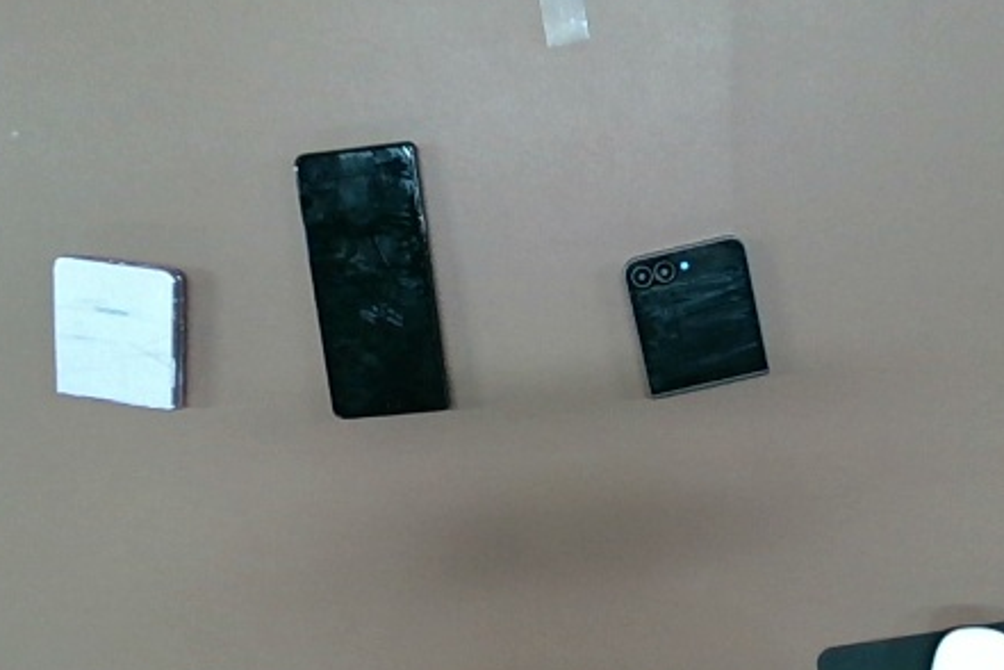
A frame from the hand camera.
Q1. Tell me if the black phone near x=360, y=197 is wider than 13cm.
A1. No

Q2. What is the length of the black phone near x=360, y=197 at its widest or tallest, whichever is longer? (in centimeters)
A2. 15.5

